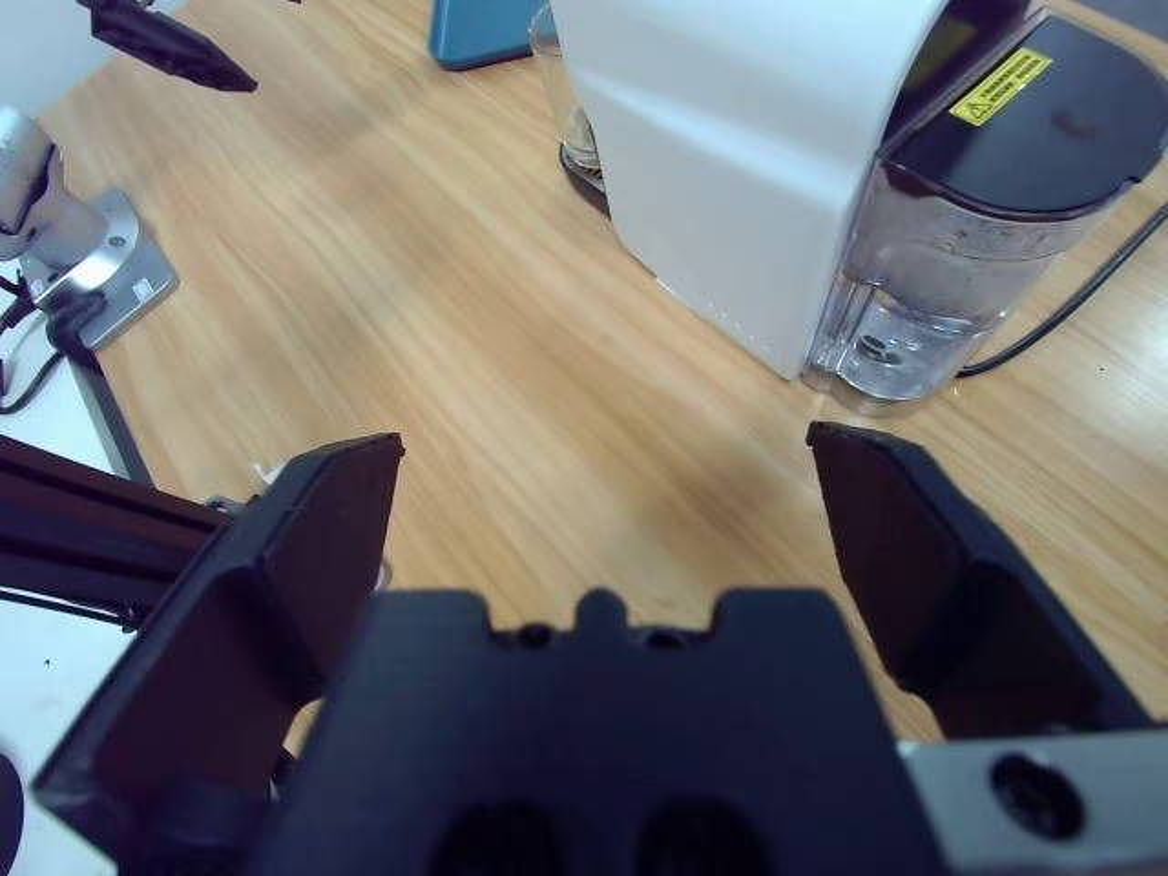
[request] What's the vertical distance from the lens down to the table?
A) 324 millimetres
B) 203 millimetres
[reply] A) 324 millimetres
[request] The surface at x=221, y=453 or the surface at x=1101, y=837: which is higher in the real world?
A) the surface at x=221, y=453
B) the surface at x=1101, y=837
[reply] B) the surface at x=1101, y=837
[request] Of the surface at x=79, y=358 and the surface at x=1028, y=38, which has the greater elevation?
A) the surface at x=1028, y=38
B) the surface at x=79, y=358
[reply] A) the surface at x=1028, y=38
